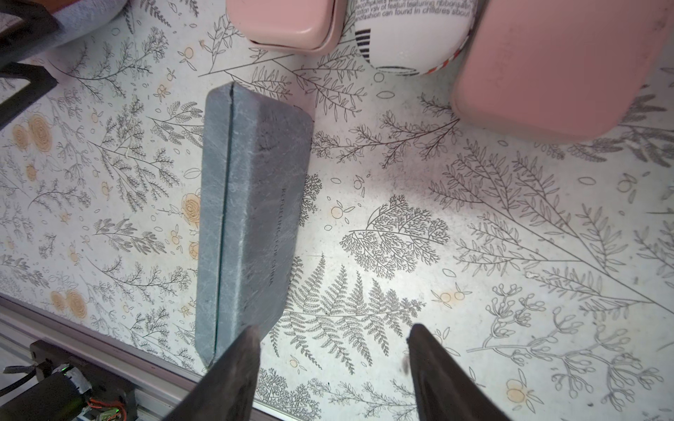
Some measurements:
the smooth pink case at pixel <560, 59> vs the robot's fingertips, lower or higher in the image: higher
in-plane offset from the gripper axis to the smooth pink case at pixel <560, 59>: 108 mm to the right, 97 mm up
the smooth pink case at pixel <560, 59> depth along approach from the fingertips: 70 mm
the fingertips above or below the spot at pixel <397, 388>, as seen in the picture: above
